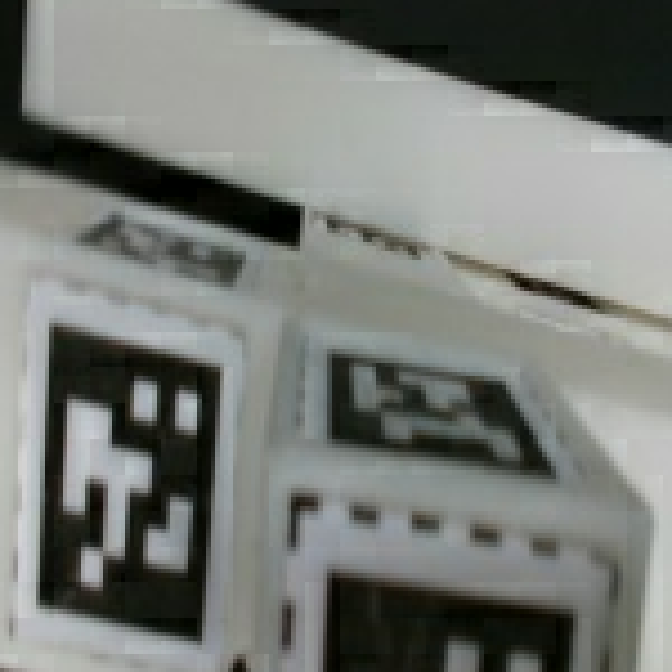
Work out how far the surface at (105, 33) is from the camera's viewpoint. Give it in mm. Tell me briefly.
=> Close to 146mm.
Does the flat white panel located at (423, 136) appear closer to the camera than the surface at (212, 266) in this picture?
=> No.
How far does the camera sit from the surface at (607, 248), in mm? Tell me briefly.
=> 149mm, roughly.
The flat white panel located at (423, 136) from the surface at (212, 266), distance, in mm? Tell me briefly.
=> It's about 65mm.
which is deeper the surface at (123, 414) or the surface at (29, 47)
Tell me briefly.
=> the surface at (29, 47)
